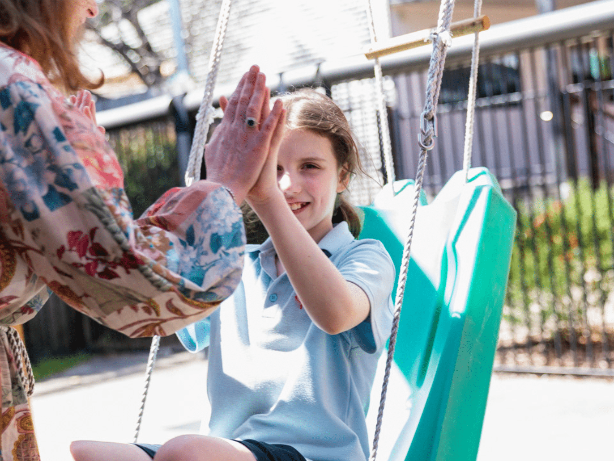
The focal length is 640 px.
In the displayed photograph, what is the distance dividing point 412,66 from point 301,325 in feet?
7.83

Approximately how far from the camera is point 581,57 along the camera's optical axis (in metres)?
4.29

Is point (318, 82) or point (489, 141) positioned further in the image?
point (489, 141)

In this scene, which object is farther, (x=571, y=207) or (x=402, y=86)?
(x=402, y=86)

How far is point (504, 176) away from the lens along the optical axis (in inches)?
336

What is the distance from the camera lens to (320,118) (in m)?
1.55

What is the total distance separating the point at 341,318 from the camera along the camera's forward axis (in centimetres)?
122

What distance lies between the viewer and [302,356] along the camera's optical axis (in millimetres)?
1368

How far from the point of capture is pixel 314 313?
1206 millimetres

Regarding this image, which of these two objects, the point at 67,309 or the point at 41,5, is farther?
the point at 67,309

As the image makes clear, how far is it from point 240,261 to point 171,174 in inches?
211

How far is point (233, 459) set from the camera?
3.83 ft

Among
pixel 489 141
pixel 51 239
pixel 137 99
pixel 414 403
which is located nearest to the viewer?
pixel 51 239

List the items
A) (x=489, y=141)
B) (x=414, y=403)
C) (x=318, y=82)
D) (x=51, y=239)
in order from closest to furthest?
(x=51, y=239) < (x=414, y=403) < (x=318, y=82) < (x=489, y=141)

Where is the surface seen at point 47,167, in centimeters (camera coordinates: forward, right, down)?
(77, -31, -8)

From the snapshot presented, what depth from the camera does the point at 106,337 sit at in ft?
21.0

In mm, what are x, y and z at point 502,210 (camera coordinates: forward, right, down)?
(1856, 564, -57)

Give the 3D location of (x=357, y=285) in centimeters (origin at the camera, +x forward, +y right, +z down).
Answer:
(131, 10, 11)

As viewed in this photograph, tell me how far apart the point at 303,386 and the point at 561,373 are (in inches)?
127

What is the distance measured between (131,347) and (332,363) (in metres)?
5.32

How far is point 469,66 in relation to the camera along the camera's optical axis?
5.09 metres

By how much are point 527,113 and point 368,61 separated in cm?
642

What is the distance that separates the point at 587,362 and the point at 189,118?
3.30m
